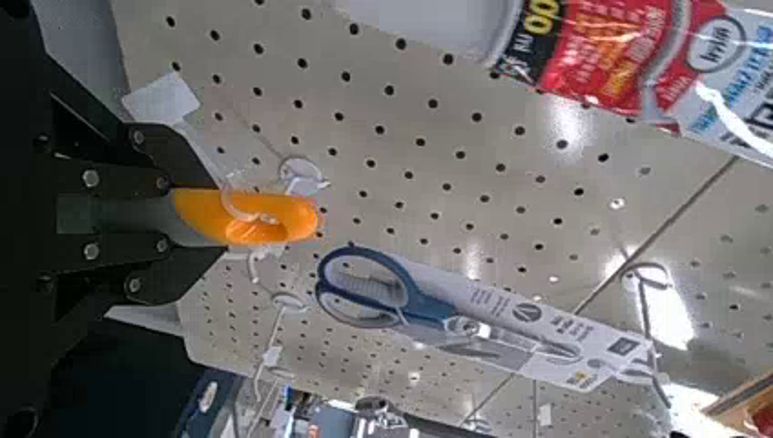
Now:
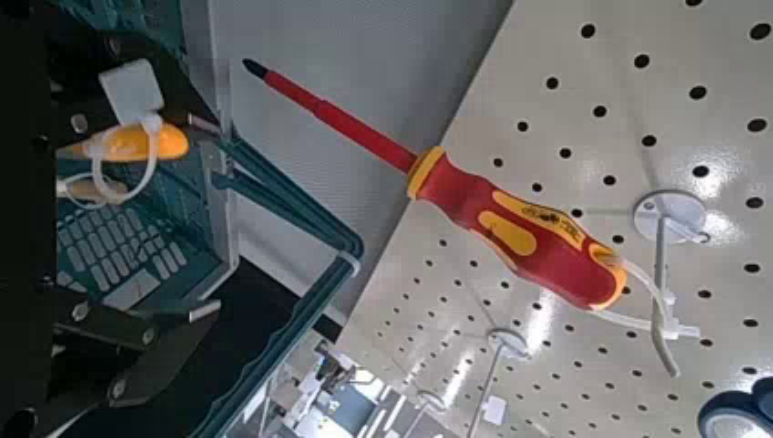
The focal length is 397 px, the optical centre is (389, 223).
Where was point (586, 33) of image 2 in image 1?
[176, 68]
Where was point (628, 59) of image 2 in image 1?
[208, 79]
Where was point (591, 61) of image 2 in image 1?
[190, 85]
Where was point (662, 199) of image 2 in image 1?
[288, 165]
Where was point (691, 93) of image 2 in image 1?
[255, 93]
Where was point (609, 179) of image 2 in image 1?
[256, 160]
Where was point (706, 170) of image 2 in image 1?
[297, 139]
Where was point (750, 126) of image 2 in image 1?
[295, 106]
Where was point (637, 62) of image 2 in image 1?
[215, 80]
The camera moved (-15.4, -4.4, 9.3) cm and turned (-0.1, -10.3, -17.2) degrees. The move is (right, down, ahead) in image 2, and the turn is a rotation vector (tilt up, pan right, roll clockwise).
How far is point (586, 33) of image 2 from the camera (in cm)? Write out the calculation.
Same point in image 1: (176, 68)
Lens distortion: small
With the camera's turn undone = (176, 68) rotated by (0.1, 10.3, 17.2) degrees = (310, 35)
Shift in x = 310 - 586 = -276 px
Pixels from centre = 310 - 389 = -79 px
Depth = (focal length × move right - pixels from centre × move ahead) / shift = (397 × (-15.4) - (-79) × 9.3) / (-276) = (-6113.8 - (-734.7)) / (-276) = -5379.1 / (-276) = 19.5 cm
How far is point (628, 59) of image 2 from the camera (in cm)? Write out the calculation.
Same point in image 1: (208, 79)
Lens distortion: small
With the camera's turn undone = (208, 79) rotated by (0.1, 10.3, 17.2) degrees = (334, 51)
Shift in x = 334 - 628 = -294 px
Pixels from centre = 334 - 389 = -55 px
Depth = (focal length × move right - pixels from centre × move ahead) / shift = (397 × (-15.4) - (-55) × 9.3) / (-294) = (-6113.8 - (-511.5)) / (-294) = -5602.3 / (-294) = 19.1 cm
